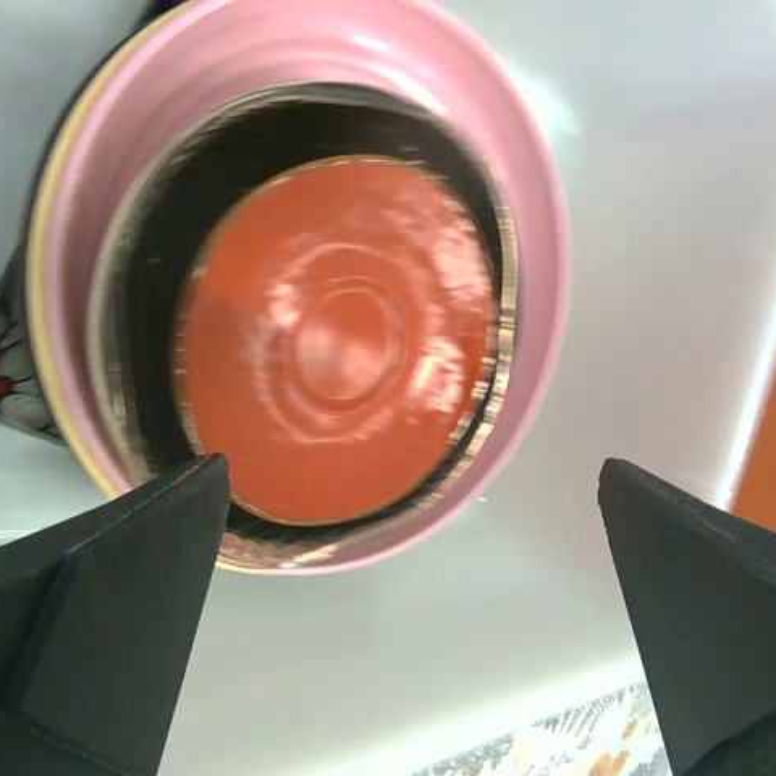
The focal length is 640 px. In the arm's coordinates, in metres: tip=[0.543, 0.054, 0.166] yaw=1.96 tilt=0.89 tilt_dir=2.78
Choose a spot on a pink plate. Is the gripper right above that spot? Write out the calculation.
Pink plate: pixel (225, 49)
Going straight down, the gripper lands at: (282, 409)
Offset right in the picture ≈ -0.003 m
Offset up in the picture ≈ 0.104 m
Picture right, in the arm's axes = (cos(yaw), sin(yaw)) = (cos(1.96), sin(1.96)) = (-0.379, 0.925)
Picture up, in the arm's axes = (-sin(yaw), cos(yaw)) = (-0.925, -0.379)
Move = offset right * picture right + offset up * picture up = -0.003 * (-0.379, 0.925) + 0.104 * (-0.925, -0.379) = (-0.095, -0.042) m
New position = tip + move = (0.543, 0.054) + (-0.095, -0.042) = (0.448, 0.012) m
Length of the move = sqrt((-0.095)^2 + (-0.042)^2) = 0.104 m
Lined up (within 0.02 m)? 0.104 >= 0.02, so no
